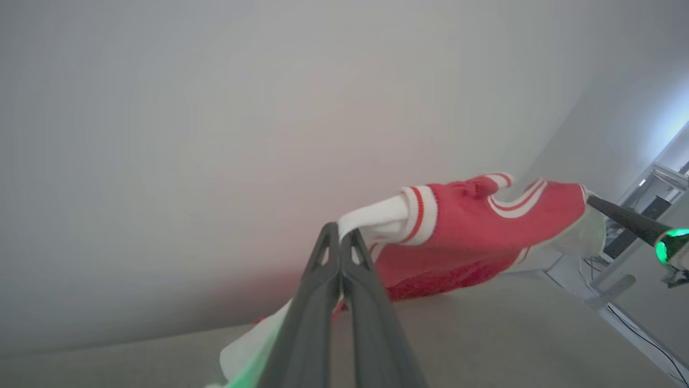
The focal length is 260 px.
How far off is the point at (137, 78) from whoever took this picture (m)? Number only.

0.233

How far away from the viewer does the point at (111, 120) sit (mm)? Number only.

240

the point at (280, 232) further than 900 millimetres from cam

No.

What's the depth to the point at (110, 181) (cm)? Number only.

26.6

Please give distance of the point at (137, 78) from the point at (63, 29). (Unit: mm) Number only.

59

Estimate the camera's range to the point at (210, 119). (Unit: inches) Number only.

10.8

